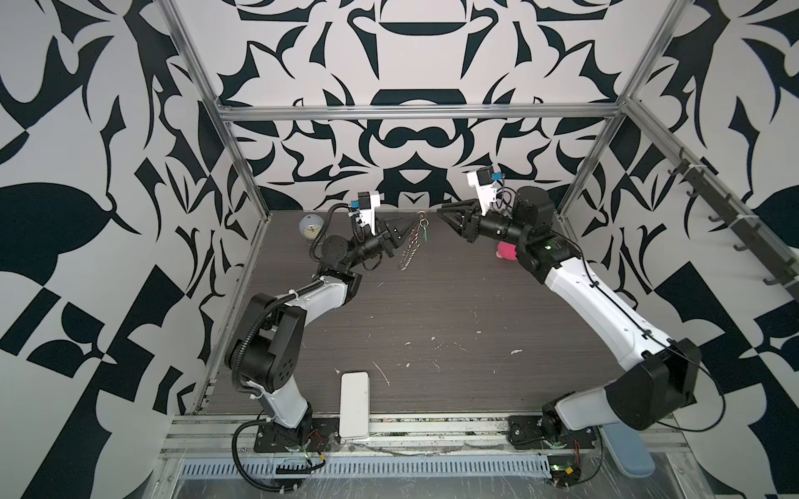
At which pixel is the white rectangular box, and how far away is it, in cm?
(354, 385), 78.2 cm
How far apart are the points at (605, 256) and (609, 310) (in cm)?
67.5
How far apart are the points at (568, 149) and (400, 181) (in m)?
0.593
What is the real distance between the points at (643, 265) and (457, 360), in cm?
58.4
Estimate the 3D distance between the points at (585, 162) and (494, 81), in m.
0.466
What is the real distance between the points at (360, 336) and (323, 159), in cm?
61.9
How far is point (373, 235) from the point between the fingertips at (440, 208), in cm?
16.2
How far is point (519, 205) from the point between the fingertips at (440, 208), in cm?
18.7
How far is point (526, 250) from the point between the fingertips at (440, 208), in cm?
21.3
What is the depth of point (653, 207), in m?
0.845
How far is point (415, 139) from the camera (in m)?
1.046
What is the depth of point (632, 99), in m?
0.905
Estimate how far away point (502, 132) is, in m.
1.039
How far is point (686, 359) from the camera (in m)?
0.417
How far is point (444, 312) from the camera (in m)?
0.971
